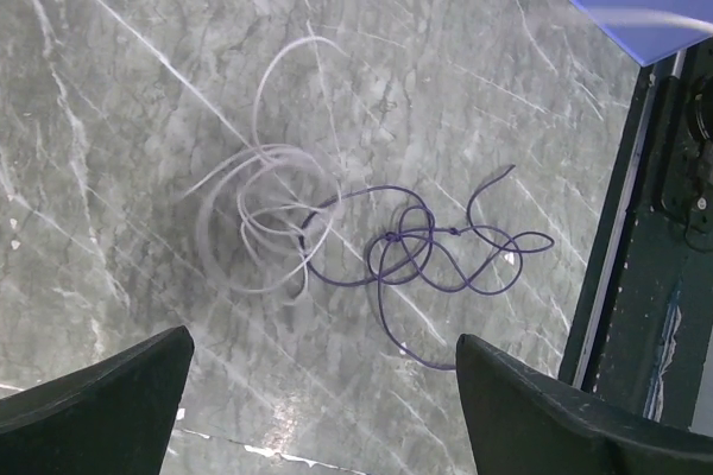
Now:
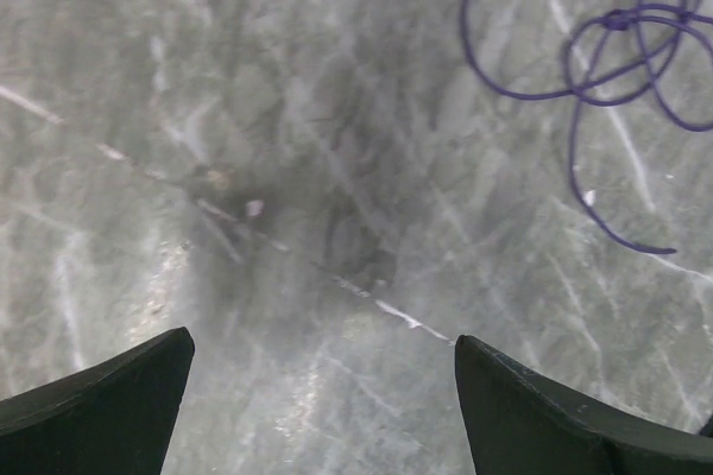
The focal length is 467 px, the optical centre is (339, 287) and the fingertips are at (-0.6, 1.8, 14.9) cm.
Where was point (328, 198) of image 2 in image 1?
[231, 393]
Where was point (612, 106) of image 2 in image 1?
[399, 286]
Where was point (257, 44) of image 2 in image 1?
[165, 308]
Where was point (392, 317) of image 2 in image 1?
[295, 463]
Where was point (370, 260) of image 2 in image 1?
[269, 427]
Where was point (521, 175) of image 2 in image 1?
[356, 345]
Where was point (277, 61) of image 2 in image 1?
[179, 315]
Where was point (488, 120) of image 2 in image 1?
[326, 317]
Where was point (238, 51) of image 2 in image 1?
[152, 315]
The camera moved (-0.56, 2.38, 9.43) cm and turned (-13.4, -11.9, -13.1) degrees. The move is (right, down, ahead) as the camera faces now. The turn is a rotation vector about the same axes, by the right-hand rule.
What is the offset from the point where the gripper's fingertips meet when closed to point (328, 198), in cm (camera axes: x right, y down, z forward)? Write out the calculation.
Match in image 1: (231, 393)
Lens distortion: small
Corrected for the turn = (231, 393) rotated by (13.4, 11.9, 13.1) degrees = (323, 266)
Disparity in y = 266 − 198 = 68 px
Pixels from centre = 266 − 287 = -21 px
Depth = (focal length × move down − pixels from centre × move ahead) / disparity = (467 × 2.38 − (-21) × 9.43) / 68 = (1111.46 − (-198.03)) / 68 = 1309.49 / 68 = 19.3 cm
Right of the camera = (x − centre x) × depth / focal length = (328 − 339) × 19.3 / 467 = -0.5 cm
Down from the camera = (y − centre y) × depth / focal length = (198 − 287) × 19.3 / 467 = -3.7 cm
Offset = (right, down, depth) − fingertips = (-0.5, -3.7, 19.3) − (-0.6, 1.8, 14.9) = (0.1, -5.5, 4.4) cm
Would closing now pinch that exact spot? no
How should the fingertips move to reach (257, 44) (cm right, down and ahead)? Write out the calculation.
Match in image 1: (165, 308)
Lens distortion: small
Corrected for the turn = (165, 308) rotated by (13.4, 11.9, 13.1) degrees = (278, 172)
Disparity in y = 172 − 44 = 128 px
Pixels from centre = 172 − 287 = -115 px
Depth = (focal length × move down − pixels from centre × move ahead) / disparity = (467 × 2.38 − (-115) × 9.43) / 128 = (1111.46 − (-1084.45)) / 128 = 2195.91 / 128 = 17.2 cm
Right of the camera = (x − centre x) × depth / focal length = (257 − 339) × 17.2 / 467 = -3.0 cm
Down from the camera = (y − centre y) × depth / focal length = (44 − 287) × 17.2 / 467 = -8.9 cm
Offset = (right, down, depth) − fingertips = (-3.0, -8.9, 17.2) − (-0.6, 1.8, 14.9) = (-2.4, -10.7, 2.3) cm
Would closing now pinch that exact spot? no
